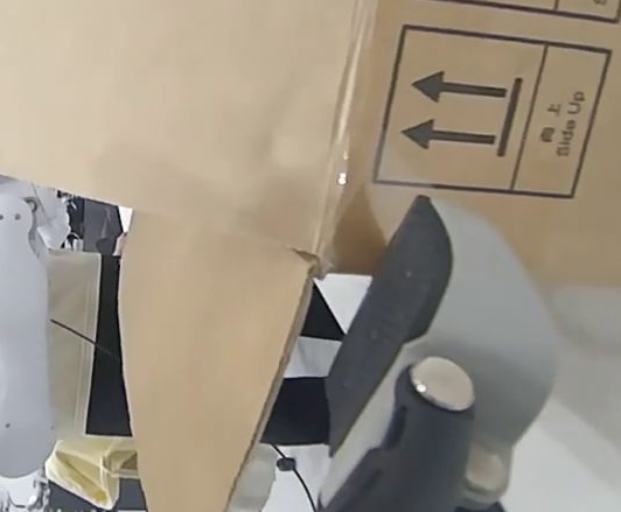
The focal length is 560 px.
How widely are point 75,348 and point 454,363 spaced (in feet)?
2.702

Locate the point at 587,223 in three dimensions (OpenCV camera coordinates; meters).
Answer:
(0.068, -0.008, 0.164)

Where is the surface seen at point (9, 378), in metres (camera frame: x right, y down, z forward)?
(-0.342, 0.155, 0.626)

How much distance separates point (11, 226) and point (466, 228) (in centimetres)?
56.7

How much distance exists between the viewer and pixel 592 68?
149 millimetres

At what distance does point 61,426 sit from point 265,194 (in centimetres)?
81.4

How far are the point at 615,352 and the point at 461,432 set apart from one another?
217 millimetres

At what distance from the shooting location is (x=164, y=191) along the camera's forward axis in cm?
14.7

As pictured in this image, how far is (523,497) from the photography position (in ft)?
1.042

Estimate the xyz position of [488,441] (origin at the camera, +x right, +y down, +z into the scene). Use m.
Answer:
(0.023, 0.025, 0.090)

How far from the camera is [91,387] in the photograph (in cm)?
83.4

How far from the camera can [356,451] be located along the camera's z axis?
80 mm

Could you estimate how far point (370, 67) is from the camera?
0.133 meters

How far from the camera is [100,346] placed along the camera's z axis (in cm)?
83.6

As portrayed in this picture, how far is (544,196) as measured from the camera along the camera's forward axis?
0.520ft

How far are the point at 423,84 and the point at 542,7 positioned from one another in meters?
0.032

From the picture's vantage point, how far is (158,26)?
13.1 cm
